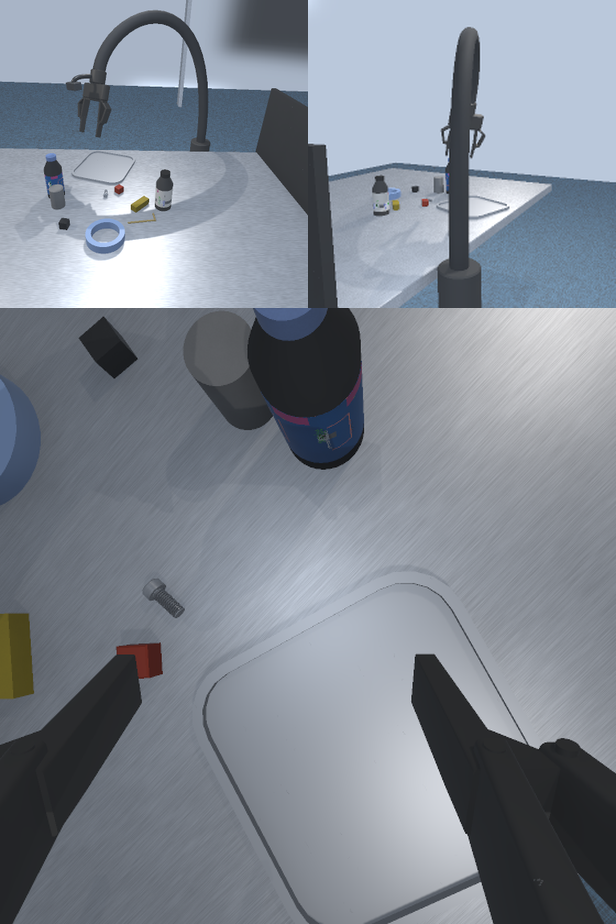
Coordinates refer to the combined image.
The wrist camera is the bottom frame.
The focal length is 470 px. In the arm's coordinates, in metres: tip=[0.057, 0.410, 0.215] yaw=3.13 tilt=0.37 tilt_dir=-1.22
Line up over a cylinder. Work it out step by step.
Cylinder: pixel (226, 368)
Where the gripper would land: (326, 641)
Error right in the picture ≈ -0.050 m
Error up in the picture ≈ 0.156 m
Picture right, in the arm's axes = (cos(yaw), sin(yaw)) = (cos(3.13), sin(3.13)) = (-1.000, 0.012)
Picture up, in the arm's axes = (-sin(yaw), cos(yaw)) = (-0.012, -1.000)
Move = error right * picture right + error up * picture up = -0.050 * (-1.000, 0.012) + 0.156 * (-0.012, -1.000) = (0.048, -0.157) m
Target = tip + move = (0.057, 0.410) + (0.048, -0.157) = (0.105, 0.253) m
Distance to move = sqrt(0.048^2 + (-0.157)^2) = 0.164 m
Lined up already (within 0.02 m)? 0.164 >= 0.02, so no
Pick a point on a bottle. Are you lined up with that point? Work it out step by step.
Bottle: pixel (311, 379)
Where the gripper would land: (326, 641)
Error right in the picture ≈ 0.005 m (measured parallel to the ground, though from here the point appears left of the landing spot)
Error up in the picture ≈ 0.123 m
Picture right, in the arm's axes = (cos(yaw), sin(yaw)) = (cos(3.13), sin(3.13)) = (-1.000, 0.012)
Picture up, in the arm's axes = (-sin(yaw), cos(yaw)) = (-0.012, -1.000)
Move = error right * picture right + error up * picture up = 0.005 * (-1.000, 0.012) + 0.123 * (-0.012, -1.000) = (-0.006, -0.123) m
Target = tip + move = (0.057, 0.410) + (-0.006, -0.123) = (0.051, 0.287) m
Distance to move = sqrt((-0.006)^2 + (-0.123)^2) = 0.123 m
Lined up (within 0.02 m)? 0.123 >= 0.02, so no
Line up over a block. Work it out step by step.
Block: pixel (144, 658)
Where the gripper would land: (326, 641)
Error right in the picture ≈ -0.121 m
Error up in the picture ≈ -0.010 m
Picture right, in the arm's axes = (cos(yaw), sin(yaw)) = (cos(3.13), sin(3.13)) = (-1.000, 0.012)
Picture up, in the arm's axes = (-sin(yaw), cos(yaw)) = (-0.012, -1.000)
Move = error right * picture right + error up * picture up = -0.121 * (-1.000, 0.012) + (-0.010) * (-0.012, -1.000) = (0.121, 0.009) m
Target = tip + move = (0.057, 0.410) + (0.121, 0.009) = (0.178, 0.419) m
Distance to move = sqrt(0.121^2 + 0.009^2) = 0.121 m
Lined up already (within 0.02 m)? 0.121 >= 0.02, so no
